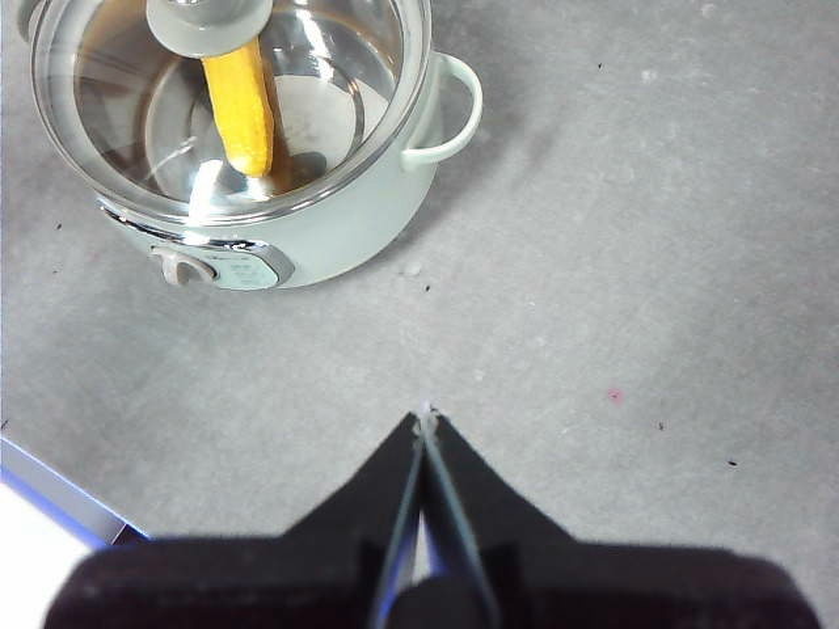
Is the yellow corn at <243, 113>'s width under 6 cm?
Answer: Yes
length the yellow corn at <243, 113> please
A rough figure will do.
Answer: 7 cm
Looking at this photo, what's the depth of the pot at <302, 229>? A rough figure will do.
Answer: 35 cm
